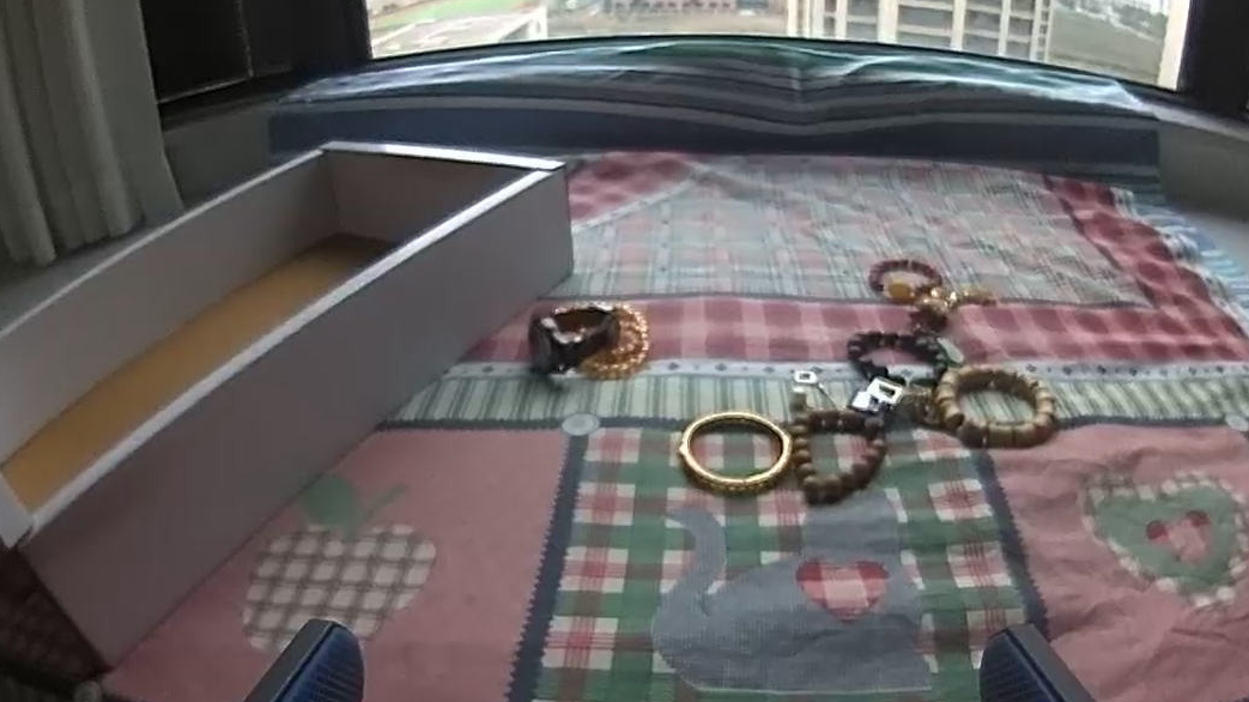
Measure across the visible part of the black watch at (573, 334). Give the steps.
True size ≈ 6.6 cm
Edges: (529, 351), (617, 319)
Size in pixels = √((617 − 529)² + (351 − 319)²) = 94 px
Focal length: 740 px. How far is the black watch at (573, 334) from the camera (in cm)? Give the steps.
Depth = focal length × true size ÷ size in pixels = 740 × 6.6 ÷ 94 = 52.0 cm
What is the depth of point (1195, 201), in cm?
81.5
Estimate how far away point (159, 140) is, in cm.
78.5
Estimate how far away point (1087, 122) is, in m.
0.783
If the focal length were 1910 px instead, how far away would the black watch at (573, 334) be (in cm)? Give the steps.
Depth = focal length × true size ÷ size in pixels = 1910 × 6.6 ÷ 94 = 134.1 cm
